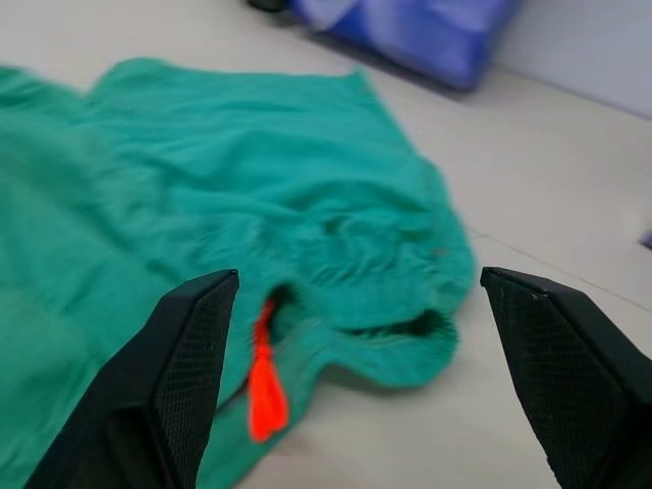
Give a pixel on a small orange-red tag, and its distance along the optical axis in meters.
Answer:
(267, 391), 0.151 meters

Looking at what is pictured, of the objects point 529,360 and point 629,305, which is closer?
point 529,360

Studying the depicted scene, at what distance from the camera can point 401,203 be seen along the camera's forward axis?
0.268m

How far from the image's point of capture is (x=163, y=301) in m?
0.076

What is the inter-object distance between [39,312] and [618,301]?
0.322 metres

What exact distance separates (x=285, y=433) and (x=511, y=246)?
0.207m

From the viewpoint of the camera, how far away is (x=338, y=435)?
0.490ft

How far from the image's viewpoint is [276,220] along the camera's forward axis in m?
0.234

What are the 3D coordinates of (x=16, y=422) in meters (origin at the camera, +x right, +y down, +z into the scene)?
(-0.100, 0.057, 0.129)

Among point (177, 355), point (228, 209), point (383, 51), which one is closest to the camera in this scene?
point (177, 355)

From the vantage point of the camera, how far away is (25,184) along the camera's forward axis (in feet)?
0.651

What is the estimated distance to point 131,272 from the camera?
0.578 feet

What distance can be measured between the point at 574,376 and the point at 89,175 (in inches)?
9.35

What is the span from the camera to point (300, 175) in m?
0.273

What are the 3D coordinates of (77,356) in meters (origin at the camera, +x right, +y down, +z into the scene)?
(-0.091, 0.040, 0.146)

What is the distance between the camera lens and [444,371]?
0.181m

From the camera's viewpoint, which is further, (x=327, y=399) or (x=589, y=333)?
(x=327, y=399)
